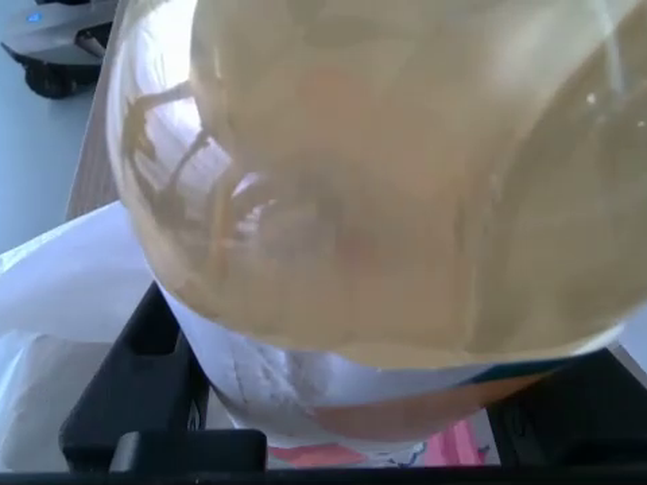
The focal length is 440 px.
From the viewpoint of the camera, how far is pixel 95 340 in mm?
224

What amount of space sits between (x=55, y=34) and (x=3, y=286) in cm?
135.1

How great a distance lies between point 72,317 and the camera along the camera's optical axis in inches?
8.28

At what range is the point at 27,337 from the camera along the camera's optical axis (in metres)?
0.212

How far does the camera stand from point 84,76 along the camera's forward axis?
52.49 inches

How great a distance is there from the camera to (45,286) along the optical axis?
0.195 metres

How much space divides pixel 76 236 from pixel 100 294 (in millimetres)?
33

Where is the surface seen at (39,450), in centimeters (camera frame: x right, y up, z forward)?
(-13.6, -10.0, 20.1)

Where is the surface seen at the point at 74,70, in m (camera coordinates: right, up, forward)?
(-0.774, 0.536, 1.306)

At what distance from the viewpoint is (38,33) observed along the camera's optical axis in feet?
3.917

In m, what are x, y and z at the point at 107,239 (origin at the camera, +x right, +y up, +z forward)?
(-0.102, 0.002, 0.200)

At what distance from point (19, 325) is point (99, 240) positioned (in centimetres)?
5.7

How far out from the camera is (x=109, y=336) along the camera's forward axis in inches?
8.83

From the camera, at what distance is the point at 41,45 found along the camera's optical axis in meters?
1.200

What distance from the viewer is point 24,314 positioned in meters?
0.196
